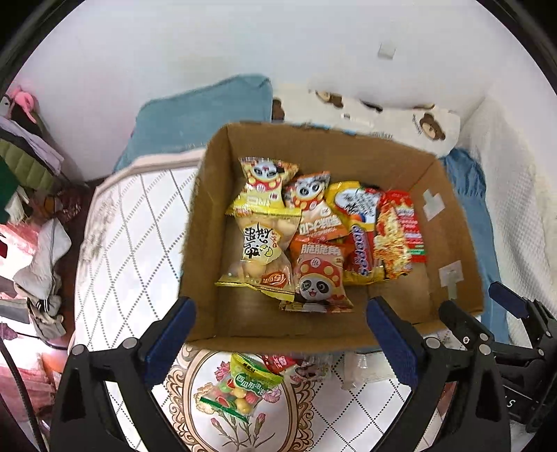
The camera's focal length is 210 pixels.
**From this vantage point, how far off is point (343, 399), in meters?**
Roughly 0.22 meters.

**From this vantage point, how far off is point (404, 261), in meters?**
Roughly 0.25 meters.

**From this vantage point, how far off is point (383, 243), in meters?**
Roughly 0.25 meters.

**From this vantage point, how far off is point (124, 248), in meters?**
Roughly 0.27 meters.

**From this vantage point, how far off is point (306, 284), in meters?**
Roughly 0.23 meters.

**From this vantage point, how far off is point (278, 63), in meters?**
Roughly 0.71 meters.

